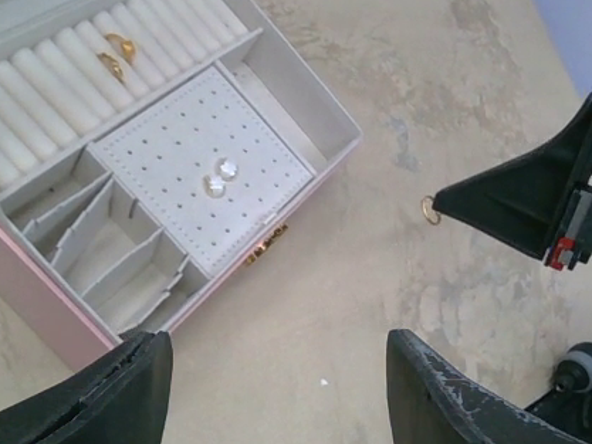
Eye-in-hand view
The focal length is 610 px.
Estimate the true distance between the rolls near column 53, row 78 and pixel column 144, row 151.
6.2 centimeters.
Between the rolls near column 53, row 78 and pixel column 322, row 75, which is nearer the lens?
The rolls near column 53, row 78.
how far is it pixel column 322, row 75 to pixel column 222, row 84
17.8 centimeters.
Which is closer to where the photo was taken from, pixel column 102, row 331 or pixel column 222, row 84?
Pixel column 102, row 331.
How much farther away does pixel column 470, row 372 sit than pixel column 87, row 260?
18.0 centimeters.
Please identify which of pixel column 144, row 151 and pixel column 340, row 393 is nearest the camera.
Pixel column 144, row 151.
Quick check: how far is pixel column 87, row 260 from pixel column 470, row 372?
33.7 centimeters.
